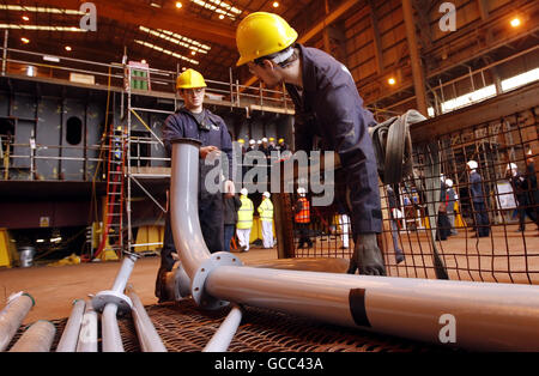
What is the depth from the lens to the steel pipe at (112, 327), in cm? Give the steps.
Opposite edges: (112, 303), (112, 351)
Real size parallel to the image plane ≈ 14.5 cm
Size in pixels = 351 - 303 = 48 px
Focal length ≈ 310 px
Depth = focal length * real size / size in pixels = 310 * 14.5 / 48 = 93.6 cm
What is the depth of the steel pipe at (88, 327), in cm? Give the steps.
Opposite edges: (87, 302), (84, 351)
Real size parallel to the image plane ≈ 14.8 cm
Size in pixels = sqrt((87 - 84)^2 + (351 - 302)^2) = 49 px
Depth = focal length * real size / size in pixels = 310 * 14.8 / 49 = 93.6 cm
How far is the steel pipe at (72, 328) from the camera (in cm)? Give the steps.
Opposite edges: (82, 299), (65, 351)
Real size parallel to the image plane ≈ 17.3 cm
Size in pixels = sqrt((82 - 65)^2 + (351 - 299)^2) = 55 px
Depth = focal length * real size / size in pixels = 310 * 17.3 / 55 = 97.5 cm
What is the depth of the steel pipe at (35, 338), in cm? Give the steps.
Opposite edges: (10, 348), (51, 347)
Real size parallel to the image plane ≈ 12.2 cm
Size in pixels = sqrt((51 - 10)^2 + (348 - 347)^2) = 41 px
Depth = focal length * real size / size in pixels = 310 * 12.2 / 41 = 92.2 cm
